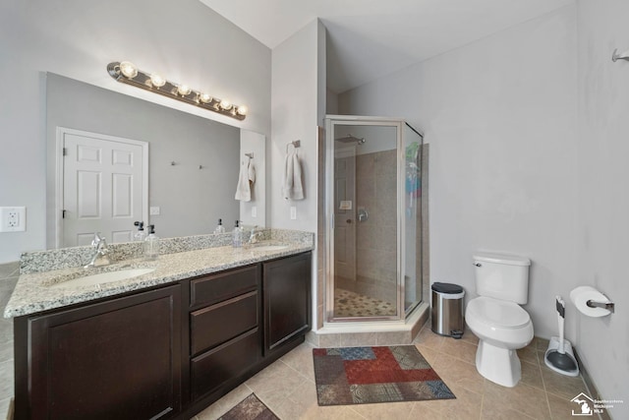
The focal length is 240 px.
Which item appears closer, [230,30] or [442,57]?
[230,30]

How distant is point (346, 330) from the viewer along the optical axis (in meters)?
2.08

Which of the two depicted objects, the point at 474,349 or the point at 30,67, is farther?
the point at 474,349

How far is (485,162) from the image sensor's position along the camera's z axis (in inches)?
89.2

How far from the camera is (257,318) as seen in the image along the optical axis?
5.51 feet

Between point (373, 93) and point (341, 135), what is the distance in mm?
1234

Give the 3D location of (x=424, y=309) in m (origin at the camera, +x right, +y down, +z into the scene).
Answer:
(1.15, 1.04, 2.51)

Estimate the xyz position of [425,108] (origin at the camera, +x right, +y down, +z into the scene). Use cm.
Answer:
(121, -111, 262)

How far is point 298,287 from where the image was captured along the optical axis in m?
1.98

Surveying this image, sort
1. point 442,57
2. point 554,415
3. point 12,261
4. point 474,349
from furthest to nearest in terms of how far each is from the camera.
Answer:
point 442,57 > point 474,349 > point 554,415 > point 12,261

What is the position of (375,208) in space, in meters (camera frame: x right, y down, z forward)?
(0.66, -0.02, 2.57)

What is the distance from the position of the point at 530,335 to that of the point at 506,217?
1.00 meters

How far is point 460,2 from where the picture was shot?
1.88 meters

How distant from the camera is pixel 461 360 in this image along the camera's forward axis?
6.19ft

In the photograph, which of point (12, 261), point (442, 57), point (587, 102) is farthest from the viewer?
point (442, 57)

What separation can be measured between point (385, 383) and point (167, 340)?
4.64 feet

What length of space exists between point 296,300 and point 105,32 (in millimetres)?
2208

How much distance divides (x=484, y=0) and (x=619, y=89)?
1.20 m

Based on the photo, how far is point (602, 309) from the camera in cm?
126

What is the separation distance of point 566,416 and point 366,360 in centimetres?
117

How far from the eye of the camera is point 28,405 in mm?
878

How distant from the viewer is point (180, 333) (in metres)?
1.27

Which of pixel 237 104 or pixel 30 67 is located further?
pixel 237 104
